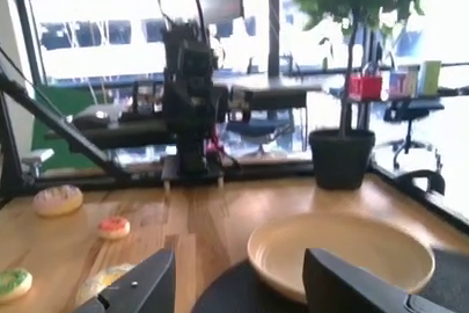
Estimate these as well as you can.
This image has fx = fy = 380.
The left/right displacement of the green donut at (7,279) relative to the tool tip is 249 millimetres left.
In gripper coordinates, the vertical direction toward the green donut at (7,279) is down.
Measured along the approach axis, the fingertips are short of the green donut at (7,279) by 278 millimetres.
